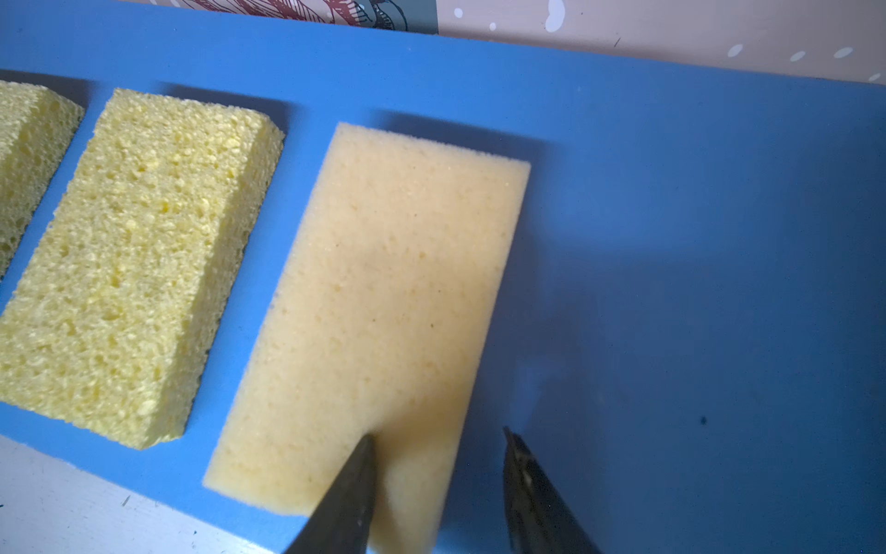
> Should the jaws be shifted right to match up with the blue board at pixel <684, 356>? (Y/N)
Y.
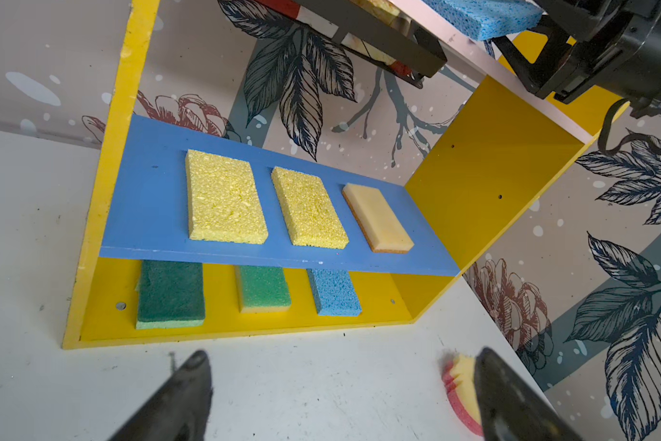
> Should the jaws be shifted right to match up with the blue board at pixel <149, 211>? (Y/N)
N.
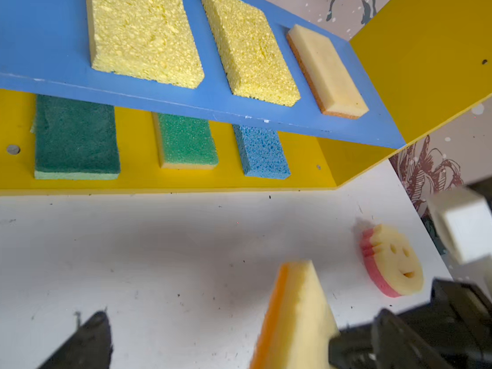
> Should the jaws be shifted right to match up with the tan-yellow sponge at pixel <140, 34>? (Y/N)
N.
